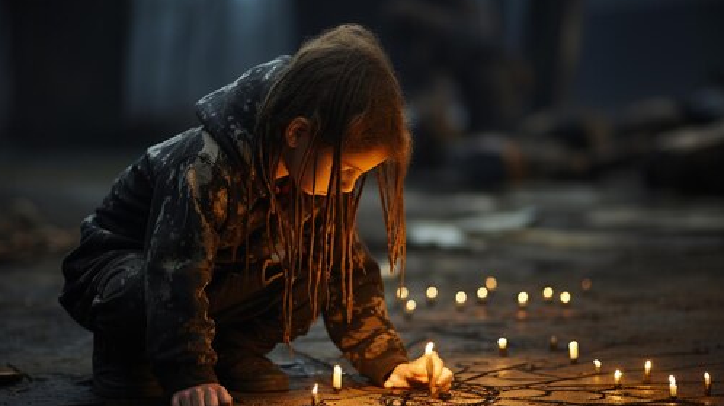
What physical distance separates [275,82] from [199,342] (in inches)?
29.1

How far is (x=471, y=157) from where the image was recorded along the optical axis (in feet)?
50.9

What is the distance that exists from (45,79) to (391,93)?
63.6 ft

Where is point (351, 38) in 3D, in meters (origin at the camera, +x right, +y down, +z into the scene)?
(-0.03, -0.45, 3.36)

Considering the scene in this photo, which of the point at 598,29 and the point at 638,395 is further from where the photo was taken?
the point at 598,29

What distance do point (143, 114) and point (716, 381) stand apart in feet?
69.8

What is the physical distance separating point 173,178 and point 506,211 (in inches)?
312

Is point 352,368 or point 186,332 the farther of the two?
point 352,368

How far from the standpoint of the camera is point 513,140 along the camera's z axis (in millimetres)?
16742

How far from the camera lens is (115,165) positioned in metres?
18.2

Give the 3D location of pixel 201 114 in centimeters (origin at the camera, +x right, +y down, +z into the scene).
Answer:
(-46, -25, 346)

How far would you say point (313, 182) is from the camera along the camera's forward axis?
3.37 metres

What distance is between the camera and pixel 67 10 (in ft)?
70.3

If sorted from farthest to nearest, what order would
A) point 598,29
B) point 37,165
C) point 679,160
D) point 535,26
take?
point 598,29, point 535,26, point 37,165, point 679,160

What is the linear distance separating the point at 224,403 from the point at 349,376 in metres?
0.69

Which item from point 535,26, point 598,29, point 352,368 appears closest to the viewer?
point 352,368

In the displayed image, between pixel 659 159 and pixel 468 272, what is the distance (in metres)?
7.02

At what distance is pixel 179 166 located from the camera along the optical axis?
3399mm

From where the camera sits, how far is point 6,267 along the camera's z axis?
7102 mm

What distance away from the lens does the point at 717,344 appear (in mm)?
4460

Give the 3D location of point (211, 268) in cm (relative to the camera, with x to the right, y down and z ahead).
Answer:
(-42, 18, 337)

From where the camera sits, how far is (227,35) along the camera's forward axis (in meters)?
43.4

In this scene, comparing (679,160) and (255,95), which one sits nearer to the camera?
(255,95)
